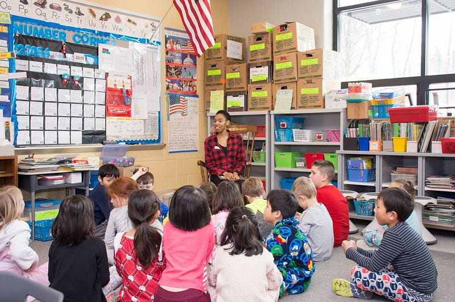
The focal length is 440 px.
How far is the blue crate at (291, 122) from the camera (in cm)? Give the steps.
Edge pixels: (275, 122), (304, 122)
Physical size ≈ 37.4 cm
Apparent size = 304 − 275 = 29 px
Distance from the camera = focal length × physical size ÷ apparent size = 440 × 37.4 ÷ 29 = 567.4 cm
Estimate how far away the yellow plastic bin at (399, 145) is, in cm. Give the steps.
Edge pixels: (399, 137), (399, 152)
Physical size ≈ 16.3 cm
Apparent size = 152 − 137 = 15 px
Distance from the camera = focal length × physical size ÷ apparent size = 440 × 16.3 ÷ 15 = 478.1 cm
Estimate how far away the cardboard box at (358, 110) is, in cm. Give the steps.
Edge pixels: (346, 108), (370, 108)
Physical size ≈ 27.6 cm
Apparent size = 370 − 346 = 24 px
Distance from the camera = focal length × physical size ÷ apparent size = 440 × 27.6 ÷ 24 = 506.0 cm
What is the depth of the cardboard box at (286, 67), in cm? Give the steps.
Edge pixels: (285, 53), (285, 82)
Physical size ≈ 37.1 cm
Apparent size = 82 − 53 = 29 px
Distance from the camera = focal length × physical size ÷ apparent size = 440 × 37.1 ÷ 29 = 562.9 cm
